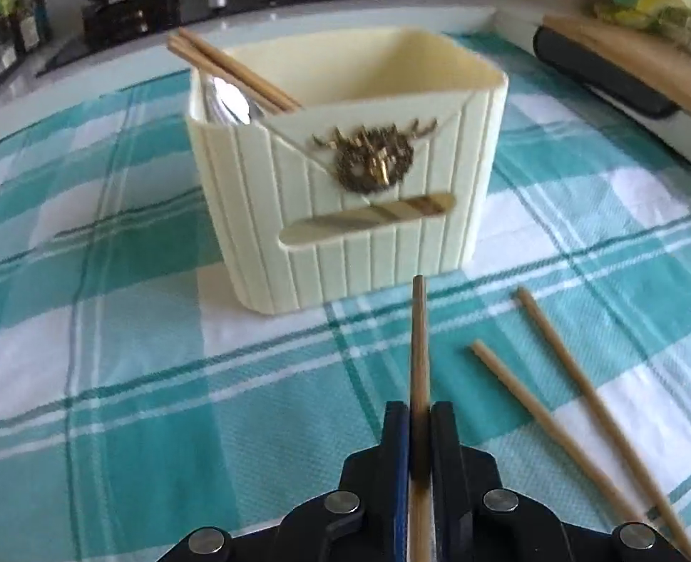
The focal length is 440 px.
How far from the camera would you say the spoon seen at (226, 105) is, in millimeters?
approximately 249 mm

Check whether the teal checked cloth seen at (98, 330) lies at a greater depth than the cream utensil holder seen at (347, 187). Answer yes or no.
yes

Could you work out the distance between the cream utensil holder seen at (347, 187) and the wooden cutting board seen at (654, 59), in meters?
approximately 0.521 m

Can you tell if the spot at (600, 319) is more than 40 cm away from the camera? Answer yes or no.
no

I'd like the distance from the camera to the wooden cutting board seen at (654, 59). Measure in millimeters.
approximately 426 mm

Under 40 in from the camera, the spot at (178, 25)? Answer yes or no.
yes

